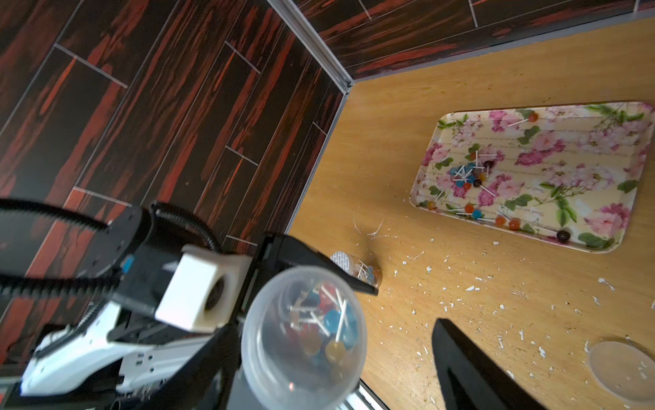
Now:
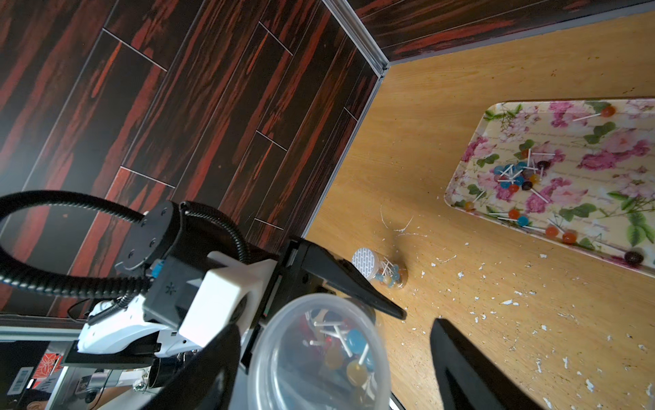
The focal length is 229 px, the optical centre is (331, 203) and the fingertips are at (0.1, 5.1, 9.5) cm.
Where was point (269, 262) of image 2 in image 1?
[245, 257]
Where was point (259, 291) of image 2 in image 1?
[236, 279]
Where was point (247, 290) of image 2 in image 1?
[224, 271]
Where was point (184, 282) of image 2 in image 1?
[159, 268]
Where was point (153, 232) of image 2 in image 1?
[120, 237]
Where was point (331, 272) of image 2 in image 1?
[307, 262]
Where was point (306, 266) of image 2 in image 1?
[281, 256]
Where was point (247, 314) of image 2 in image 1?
[225, 302]
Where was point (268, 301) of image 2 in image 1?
[246, 293]
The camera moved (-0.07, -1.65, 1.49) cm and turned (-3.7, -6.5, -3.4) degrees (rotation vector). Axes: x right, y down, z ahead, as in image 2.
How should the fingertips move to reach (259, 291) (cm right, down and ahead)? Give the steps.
Same point in image 1: (236, 279)
Lens distortion: small
Without the rotation = (236, 279) rotated by (3.7, 6.5, 3.4) degrees = (263, 256)
Disparity in y = 256 - 291 = -35 px
Pixels from centre = 256 - 203 = 53 px
Depth = (focal length × move down - pixels from centre × move ahead) / disparity = (229 × (-1.65) - 53 × 1.49) / (-35) = (-377.85 - 78.97) / (-35) = -456.82 / (-35) = 13.1 cm
Right of the camera ≈ -4.1 cm
Down from the camera ≈ 4.7 cm
Offset = (right, down, depth) - fingertips = (-4.1, 4.7, 13.1) - (0.1, 5.1, 9.5) = (-4.2, -0.4, 3.6) cm
Between the fingers? no
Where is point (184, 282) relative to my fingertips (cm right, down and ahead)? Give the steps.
Same point in image 1: (159, 268)
Lens distortion: small
Without the rotation = (159, 268) rotated by (3.7, 6.5, 3.4) degrees = (196, 240)
Disparity in y = 240 - 282 = -42 px
Pixels from centre = 240 - 203 = 37 px
Depth = (focal length × move down - pixels from centre × move ahead) / disparity = (229 × (-1.65) - 37 × 1.49) / (-42) = (-377.85 - 55.13) / (-42) = -432.98 / (-42) = 10.3 cm
Right of the camera ≈ -6.6 cm
Down from the camera ≈ 3.3 cm
Offset = (right, down, depth) - fingertips = (-6.6, 3.3, 10.3) - (0.1, 5.1, 9.5) = (-6.7, -1.8, 0.8) cm
Between the fingers? no
